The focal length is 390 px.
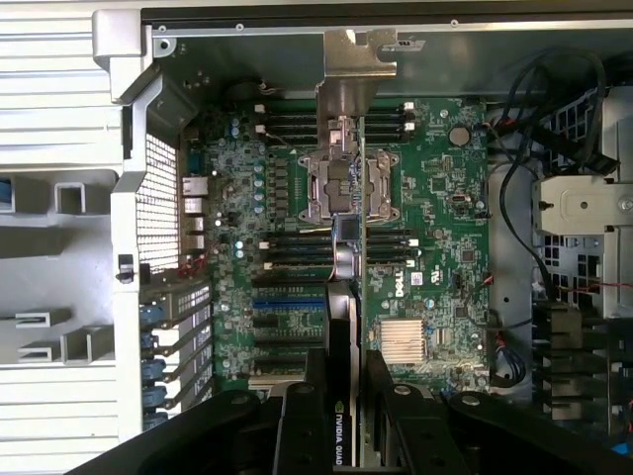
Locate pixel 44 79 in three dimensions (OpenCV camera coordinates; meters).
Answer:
(-0.297, -0.176, 0.420)

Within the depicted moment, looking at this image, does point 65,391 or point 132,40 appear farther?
point 65,391

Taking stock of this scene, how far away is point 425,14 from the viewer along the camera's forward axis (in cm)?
24.9

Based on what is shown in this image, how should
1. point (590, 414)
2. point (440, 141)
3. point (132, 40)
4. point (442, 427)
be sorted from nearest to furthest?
1. point (442, 427)
2. point (132, 40)
3. point (590, 414)
4. point (440, 141)

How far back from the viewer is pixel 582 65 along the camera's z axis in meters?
0.317

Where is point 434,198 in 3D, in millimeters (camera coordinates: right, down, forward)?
(120, -44, 399)

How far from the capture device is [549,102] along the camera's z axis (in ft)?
1.273

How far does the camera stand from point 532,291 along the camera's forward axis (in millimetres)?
409

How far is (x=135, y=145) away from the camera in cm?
26.6

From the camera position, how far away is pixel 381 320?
0.399m

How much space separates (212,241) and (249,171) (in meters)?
0.081

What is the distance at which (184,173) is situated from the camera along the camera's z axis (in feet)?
1.234

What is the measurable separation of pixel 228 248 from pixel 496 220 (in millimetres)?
279

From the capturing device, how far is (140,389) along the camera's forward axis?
0.255 metres

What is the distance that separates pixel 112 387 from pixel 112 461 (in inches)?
16.14

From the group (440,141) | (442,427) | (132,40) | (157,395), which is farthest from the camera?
(440,141)

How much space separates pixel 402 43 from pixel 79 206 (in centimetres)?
34.8

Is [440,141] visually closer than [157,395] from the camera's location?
No

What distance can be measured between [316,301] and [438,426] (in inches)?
12.14

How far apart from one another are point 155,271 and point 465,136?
0.318 m

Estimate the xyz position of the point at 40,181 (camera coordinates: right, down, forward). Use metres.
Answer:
(-0.293, -0.063, 0.409)

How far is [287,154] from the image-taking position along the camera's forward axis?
1.304 ft

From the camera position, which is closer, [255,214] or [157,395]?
[157,395]
